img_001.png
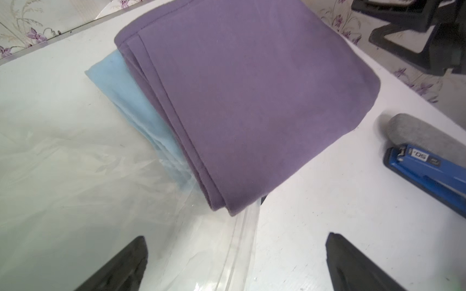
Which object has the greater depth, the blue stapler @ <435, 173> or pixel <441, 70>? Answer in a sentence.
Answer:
It's the blue stapler @ <435, 173>.
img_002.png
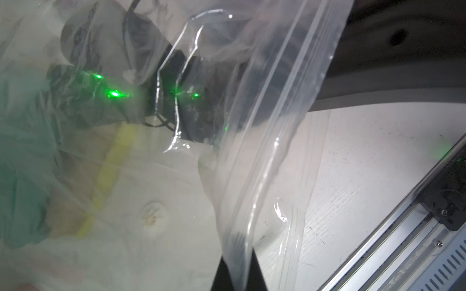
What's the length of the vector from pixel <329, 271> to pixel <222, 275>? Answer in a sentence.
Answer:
The distance is about 34.0 centimeters.
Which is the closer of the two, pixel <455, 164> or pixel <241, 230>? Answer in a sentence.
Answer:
Pixel <241, 230> is nearer the lens.
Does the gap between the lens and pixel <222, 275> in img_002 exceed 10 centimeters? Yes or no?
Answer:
no
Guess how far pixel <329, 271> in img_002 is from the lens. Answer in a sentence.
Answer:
I'd estimate 31.6 centimeters.
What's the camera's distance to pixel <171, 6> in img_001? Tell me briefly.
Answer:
Around 24.1 centimeters.
